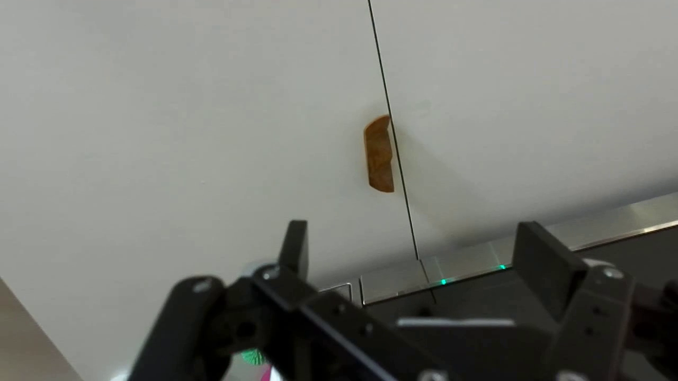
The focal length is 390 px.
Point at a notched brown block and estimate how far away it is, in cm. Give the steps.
Position in the image: (377, 141)
Edge pixels: (376, 118), (381, 191)
Apparent span = sqrt((381 - 376)^2 + (191 - 118)^2) = 73 px
True span: about 6.7 cm
Depth = focal length * true span / apparent span = 390 * 6.7 / 73 = 35.8 cm
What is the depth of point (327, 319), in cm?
8.8
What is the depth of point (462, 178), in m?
0.391
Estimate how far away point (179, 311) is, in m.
0.097
